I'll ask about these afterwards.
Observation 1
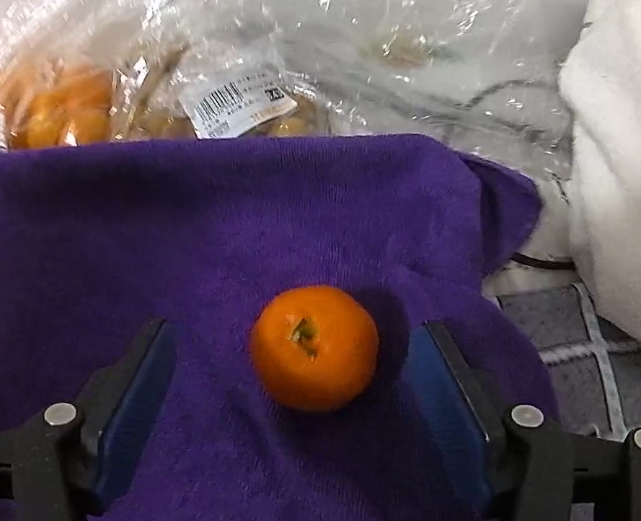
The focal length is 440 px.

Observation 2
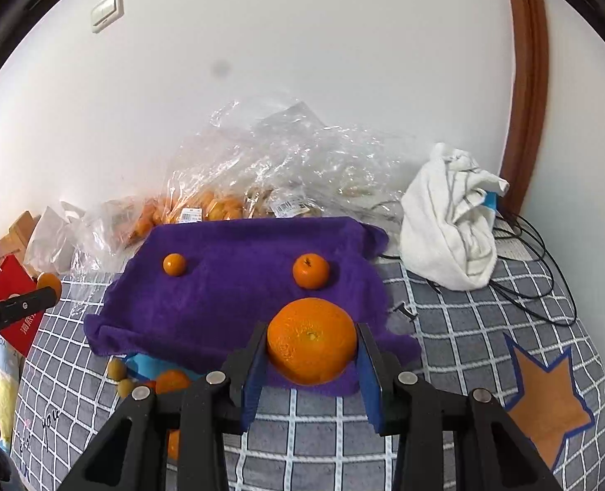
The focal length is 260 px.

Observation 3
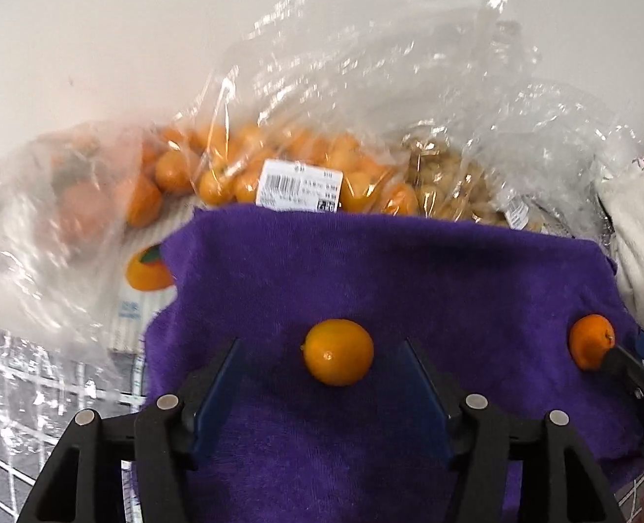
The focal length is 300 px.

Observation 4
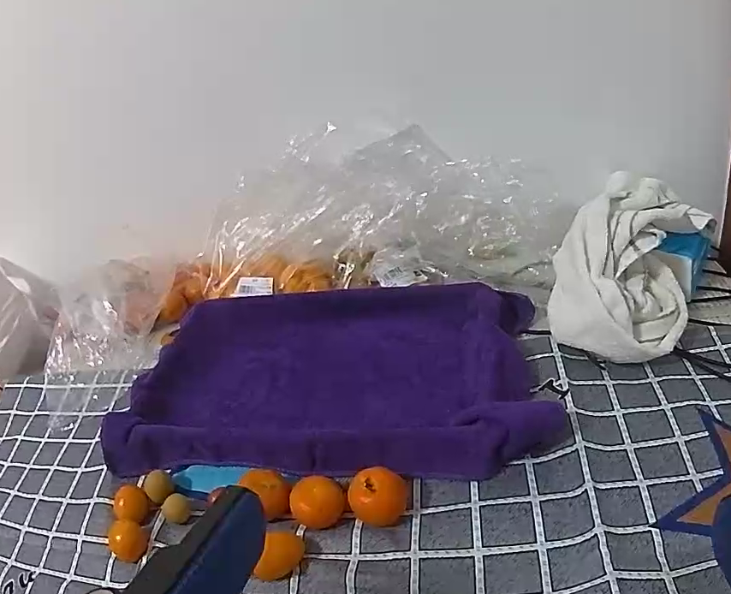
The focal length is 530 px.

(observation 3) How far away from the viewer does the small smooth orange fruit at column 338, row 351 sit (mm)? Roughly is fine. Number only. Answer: 136
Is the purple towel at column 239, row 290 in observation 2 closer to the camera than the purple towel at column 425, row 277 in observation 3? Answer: No.
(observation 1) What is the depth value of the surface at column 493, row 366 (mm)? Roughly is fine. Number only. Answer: 125
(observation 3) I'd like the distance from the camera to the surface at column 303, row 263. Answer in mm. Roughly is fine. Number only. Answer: 175
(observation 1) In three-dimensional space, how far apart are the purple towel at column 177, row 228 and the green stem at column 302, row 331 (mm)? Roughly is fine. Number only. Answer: 96
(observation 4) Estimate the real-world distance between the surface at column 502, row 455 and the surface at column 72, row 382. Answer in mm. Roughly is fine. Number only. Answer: 508
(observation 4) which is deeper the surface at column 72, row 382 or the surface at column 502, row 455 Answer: surface at column 72, row 382
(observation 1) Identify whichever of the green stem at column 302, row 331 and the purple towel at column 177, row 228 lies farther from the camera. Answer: purple towel
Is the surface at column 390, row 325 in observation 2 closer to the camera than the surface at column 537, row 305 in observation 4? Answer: Yes.
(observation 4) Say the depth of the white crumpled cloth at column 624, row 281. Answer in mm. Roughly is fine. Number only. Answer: 456
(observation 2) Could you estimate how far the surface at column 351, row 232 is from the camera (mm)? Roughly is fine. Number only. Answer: 328
